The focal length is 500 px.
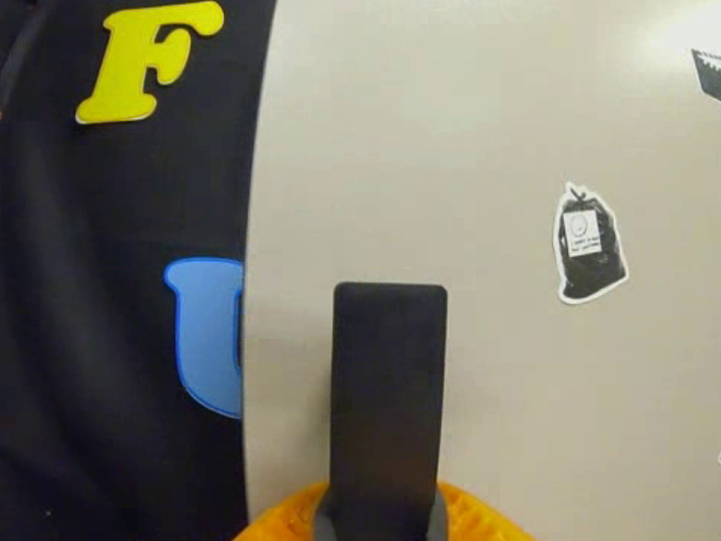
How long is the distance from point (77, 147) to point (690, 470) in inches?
40.44

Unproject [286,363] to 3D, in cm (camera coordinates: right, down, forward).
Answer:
(-2.6, 3.6, 16.3)

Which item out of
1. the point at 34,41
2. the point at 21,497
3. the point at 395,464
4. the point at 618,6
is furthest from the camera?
the point at 34,41

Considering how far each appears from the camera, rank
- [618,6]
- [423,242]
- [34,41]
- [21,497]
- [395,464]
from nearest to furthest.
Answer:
[395,464] → [423,242] → [618,6] → [21,497] → [34,41]

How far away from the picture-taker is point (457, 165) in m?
0.192

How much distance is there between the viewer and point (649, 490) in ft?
0.674

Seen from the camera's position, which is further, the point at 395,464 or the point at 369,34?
the point at 369,34

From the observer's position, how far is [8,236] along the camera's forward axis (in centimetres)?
77.7

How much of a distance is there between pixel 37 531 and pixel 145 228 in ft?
2.550

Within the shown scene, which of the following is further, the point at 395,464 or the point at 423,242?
the point at 423,242

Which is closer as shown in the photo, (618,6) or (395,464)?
(395,464)

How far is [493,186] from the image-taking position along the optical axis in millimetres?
195

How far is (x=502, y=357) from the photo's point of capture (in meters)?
0.190

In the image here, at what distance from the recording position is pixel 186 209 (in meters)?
0.782

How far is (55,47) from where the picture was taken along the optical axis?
2.704 feet

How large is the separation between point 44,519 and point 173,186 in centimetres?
83.7

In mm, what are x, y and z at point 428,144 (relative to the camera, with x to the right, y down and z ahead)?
(27, -58, 189)

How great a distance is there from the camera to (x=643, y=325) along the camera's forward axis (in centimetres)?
20.9

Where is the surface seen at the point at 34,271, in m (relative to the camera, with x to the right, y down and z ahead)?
(-0.617, 0.003, 0.766)

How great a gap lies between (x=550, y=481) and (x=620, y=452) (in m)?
0.045

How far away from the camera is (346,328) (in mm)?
128

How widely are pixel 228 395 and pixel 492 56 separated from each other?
0.727 m

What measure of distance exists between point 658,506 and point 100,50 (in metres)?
1.167
